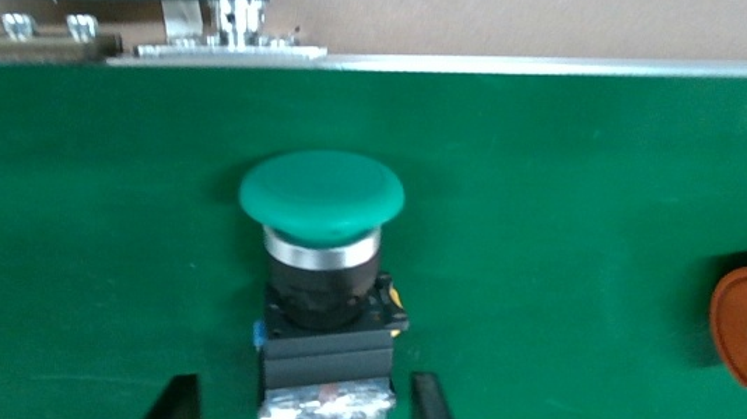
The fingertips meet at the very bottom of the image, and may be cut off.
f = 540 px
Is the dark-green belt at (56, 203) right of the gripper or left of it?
Left, judging by the image.
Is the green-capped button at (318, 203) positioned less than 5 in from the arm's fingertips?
Yes
